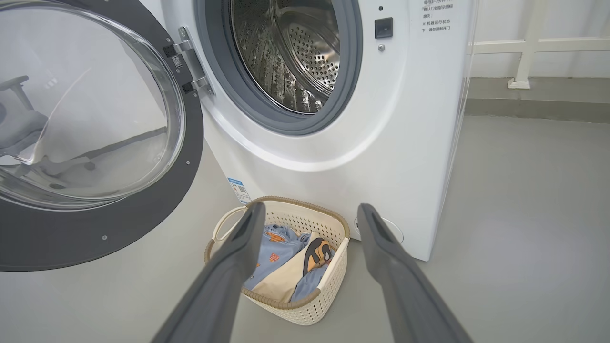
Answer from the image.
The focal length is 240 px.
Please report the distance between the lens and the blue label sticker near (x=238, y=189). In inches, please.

roughly 29.1 in

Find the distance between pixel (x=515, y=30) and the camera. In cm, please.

roughly 84.5 cm

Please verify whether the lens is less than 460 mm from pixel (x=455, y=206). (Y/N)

N

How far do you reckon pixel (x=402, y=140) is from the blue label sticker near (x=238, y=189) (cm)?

roughly 53.0 cm

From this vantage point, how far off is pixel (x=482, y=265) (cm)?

roughly 49.4 cm

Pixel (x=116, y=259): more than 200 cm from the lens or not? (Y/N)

N

